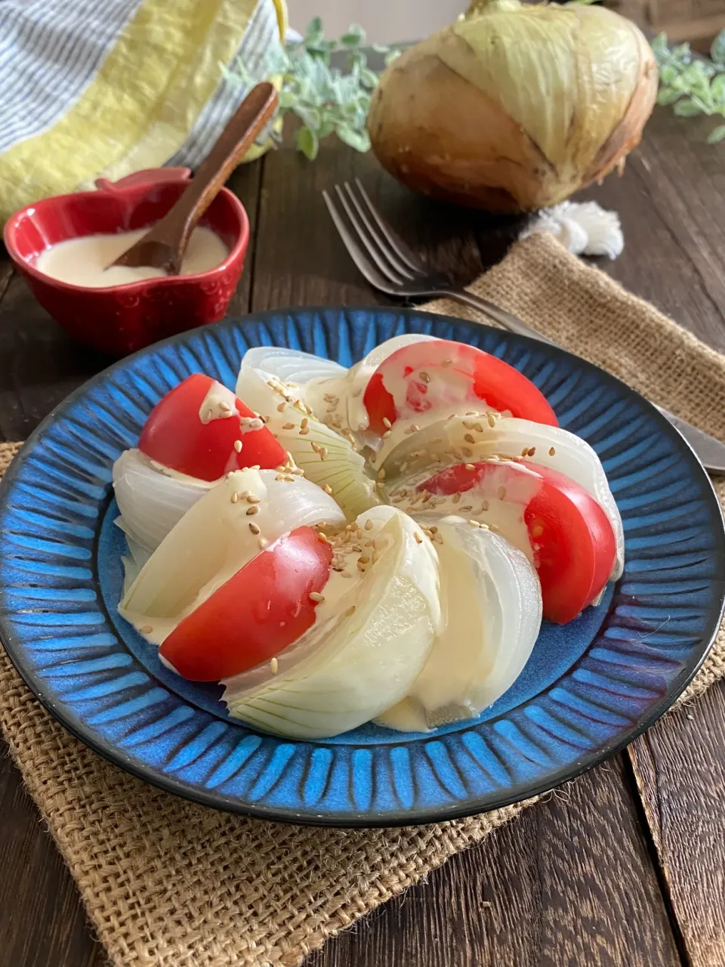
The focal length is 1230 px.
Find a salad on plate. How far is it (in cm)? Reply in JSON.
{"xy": [361, 536], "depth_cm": 35.8}
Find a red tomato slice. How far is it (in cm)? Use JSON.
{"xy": [449, 384], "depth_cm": 39.9}
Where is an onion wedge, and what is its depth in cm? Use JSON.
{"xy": [511, 447], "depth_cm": 38.2}
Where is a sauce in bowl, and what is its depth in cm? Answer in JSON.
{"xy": [109, 248], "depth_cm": 50.4}
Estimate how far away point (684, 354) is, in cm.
48.8
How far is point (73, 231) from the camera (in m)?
0.502
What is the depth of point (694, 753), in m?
0.361
